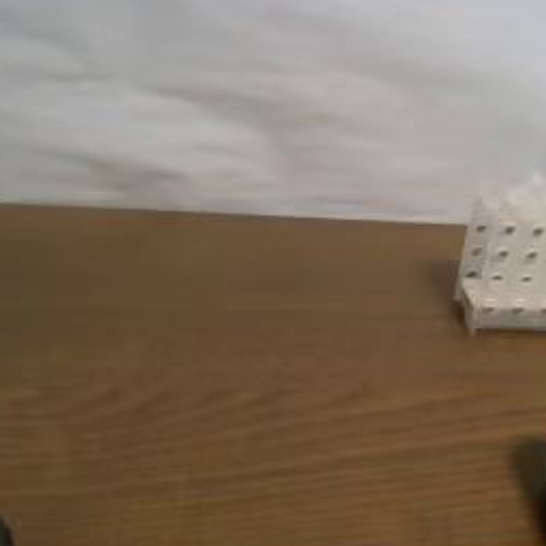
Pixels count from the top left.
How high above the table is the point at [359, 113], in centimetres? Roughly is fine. Roughly 10 cm
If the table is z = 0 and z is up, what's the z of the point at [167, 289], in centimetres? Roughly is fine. Roughly 0 cm
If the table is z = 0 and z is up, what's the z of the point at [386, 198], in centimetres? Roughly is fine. Roughly 2 cm
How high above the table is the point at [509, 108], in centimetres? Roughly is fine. Roughly 11 cm
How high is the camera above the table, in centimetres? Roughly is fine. Roughly 26 cm
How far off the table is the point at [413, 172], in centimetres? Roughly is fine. Roughly 5 cm
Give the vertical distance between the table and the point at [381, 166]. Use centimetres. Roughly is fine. Roughly 5 cm
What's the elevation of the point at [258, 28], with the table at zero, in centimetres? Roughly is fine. Roughly 16 cm
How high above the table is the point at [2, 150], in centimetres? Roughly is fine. Roughly 5 cm
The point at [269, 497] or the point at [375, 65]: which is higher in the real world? The point at [375, 65]
